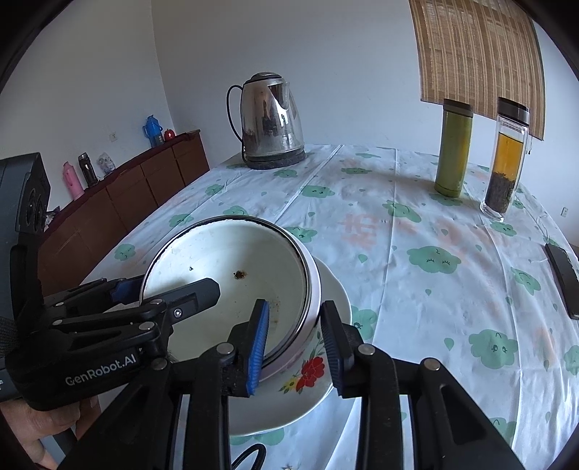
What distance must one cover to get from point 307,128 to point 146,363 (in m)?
1.87

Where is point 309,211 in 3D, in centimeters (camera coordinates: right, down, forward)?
(2.8, -5.9, 34.0)

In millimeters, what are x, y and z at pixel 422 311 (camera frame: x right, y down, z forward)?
(127, 60, 183)

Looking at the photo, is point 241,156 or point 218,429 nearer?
point 218,429

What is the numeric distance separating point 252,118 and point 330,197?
11.88 inches

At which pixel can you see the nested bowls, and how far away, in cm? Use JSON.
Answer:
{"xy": [232, 268], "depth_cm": 16.4}

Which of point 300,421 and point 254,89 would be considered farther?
point 254,89

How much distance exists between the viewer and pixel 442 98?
1.04 meters

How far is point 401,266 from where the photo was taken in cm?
23.1

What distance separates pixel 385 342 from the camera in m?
0.17

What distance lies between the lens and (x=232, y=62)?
4.537 feet

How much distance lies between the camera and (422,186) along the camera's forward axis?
37.1cm

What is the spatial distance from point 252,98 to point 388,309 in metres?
0.52

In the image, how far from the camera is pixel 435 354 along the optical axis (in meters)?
0.15

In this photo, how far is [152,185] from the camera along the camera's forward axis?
169.5 centimetres

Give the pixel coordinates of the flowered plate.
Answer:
[322, 366]

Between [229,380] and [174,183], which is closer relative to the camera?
[229,380]

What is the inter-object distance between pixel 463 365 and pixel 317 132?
5.948 ft

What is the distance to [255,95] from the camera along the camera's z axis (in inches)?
16.99
